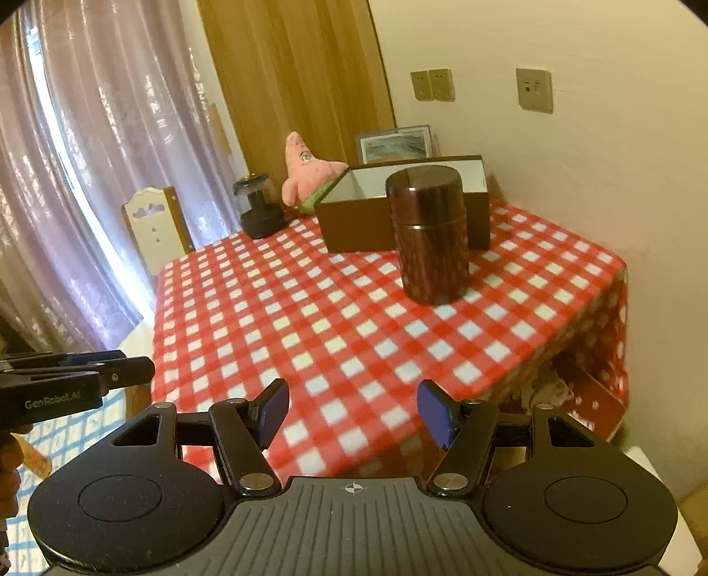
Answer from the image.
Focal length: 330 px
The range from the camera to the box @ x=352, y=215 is 0.632 meters.
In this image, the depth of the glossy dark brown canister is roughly 0.413 meters.
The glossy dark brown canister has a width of 0.105 meters.
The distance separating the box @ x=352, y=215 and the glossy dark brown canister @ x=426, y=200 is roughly 0.242 meters.
